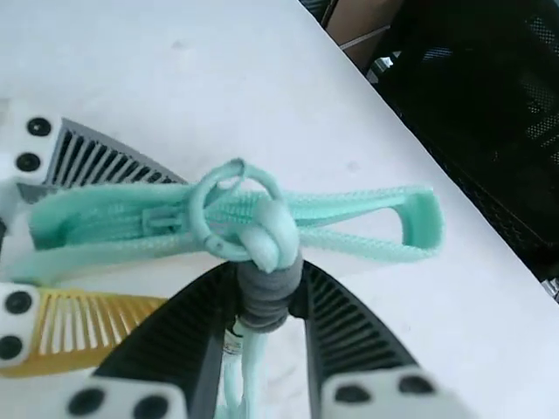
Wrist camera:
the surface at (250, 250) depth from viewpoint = 10.6 centimeters
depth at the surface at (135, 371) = 8.4 centimeters
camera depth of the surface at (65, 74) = 34.1 centimeters
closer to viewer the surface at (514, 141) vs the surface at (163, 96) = the surface at (163, 96)
